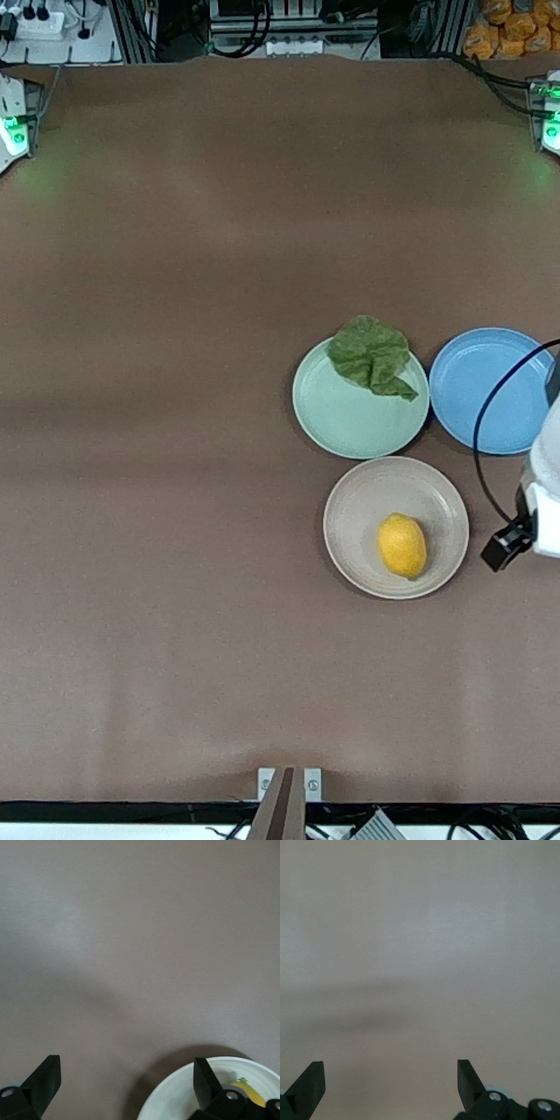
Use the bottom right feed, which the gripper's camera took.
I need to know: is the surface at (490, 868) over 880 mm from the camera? No.
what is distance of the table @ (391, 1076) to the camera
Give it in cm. About 63.1 cm.
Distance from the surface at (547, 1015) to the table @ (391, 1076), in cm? About 45.6 cm.
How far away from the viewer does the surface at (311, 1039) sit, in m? About 0.614 m.
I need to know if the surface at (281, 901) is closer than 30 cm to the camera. No.
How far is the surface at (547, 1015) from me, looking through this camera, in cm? About 61.7 cm.
